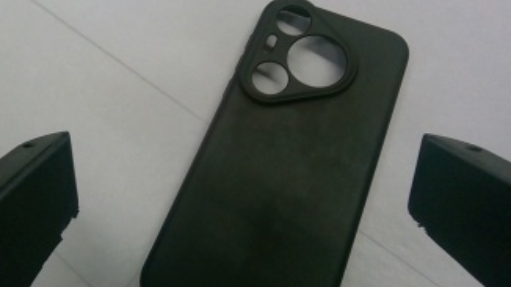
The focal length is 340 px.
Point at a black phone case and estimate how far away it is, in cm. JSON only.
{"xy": [250, 253], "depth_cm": 14.5}
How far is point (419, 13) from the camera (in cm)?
18.7
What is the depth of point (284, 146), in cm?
15.8
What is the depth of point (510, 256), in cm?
6.7
